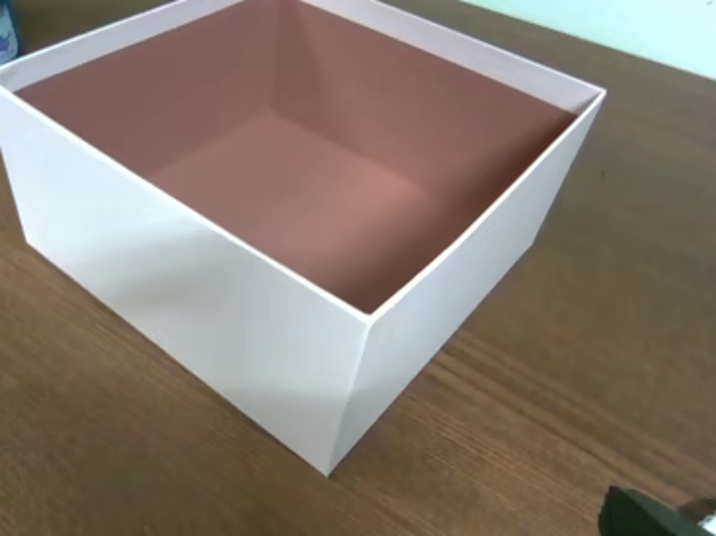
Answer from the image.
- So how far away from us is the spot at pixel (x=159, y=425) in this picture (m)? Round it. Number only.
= 0.24
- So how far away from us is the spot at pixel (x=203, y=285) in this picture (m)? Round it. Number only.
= 0.23
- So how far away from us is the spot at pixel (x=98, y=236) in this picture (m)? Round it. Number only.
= 0.26
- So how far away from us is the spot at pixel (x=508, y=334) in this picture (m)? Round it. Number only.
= 0.32
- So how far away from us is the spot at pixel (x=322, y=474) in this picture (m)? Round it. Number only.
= 0.24
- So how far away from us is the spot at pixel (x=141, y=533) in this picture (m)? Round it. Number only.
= 0.21
